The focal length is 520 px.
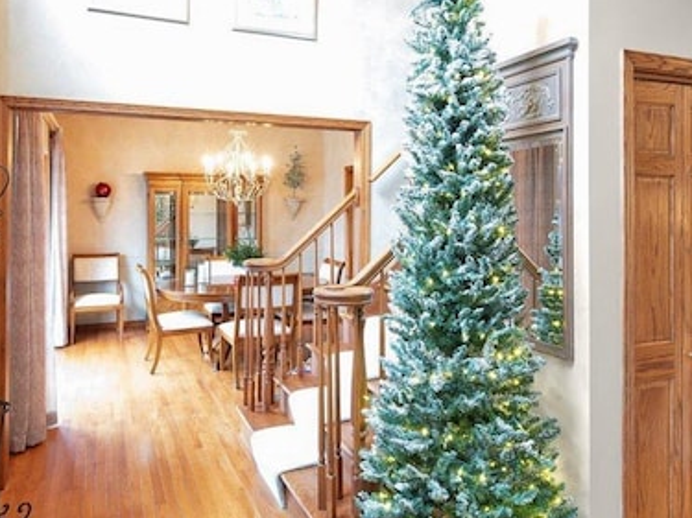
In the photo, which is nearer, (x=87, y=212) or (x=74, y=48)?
(x=74, y=48)

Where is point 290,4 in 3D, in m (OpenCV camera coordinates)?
(-0.37, -1.66, 3.26)

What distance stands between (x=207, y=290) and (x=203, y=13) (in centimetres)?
272

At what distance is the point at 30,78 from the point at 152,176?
13.7ft

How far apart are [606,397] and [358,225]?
1.99 meters

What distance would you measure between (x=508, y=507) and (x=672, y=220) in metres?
1.33

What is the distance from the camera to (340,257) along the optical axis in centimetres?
709

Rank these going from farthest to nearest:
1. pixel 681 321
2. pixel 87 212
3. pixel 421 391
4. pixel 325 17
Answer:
1. pixel 87 212
2. pixel 325 17
3. pixel 681 321
4. pixel 421 391

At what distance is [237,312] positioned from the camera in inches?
154

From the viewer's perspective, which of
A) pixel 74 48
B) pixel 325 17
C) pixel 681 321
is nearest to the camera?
pixel 681 321

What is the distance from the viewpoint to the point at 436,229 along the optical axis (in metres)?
1.87

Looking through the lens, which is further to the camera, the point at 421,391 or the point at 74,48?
the point at 74,48

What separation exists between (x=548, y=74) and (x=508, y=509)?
162 cm

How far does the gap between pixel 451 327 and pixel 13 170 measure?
2709 mm

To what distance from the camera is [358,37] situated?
3470mm

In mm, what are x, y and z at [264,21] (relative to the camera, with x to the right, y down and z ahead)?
(-521, -1514, 3184)

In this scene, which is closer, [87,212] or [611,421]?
[611,421]

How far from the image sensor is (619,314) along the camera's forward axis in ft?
6.76

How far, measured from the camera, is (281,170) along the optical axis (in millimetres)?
7529

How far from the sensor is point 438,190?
1.88 m

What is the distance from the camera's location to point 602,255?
2.02 m

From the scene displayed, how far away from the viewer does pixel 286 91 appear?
3.27 m

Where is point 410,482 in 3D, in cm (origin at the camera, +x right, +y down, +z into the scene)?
(22, 79, 190)
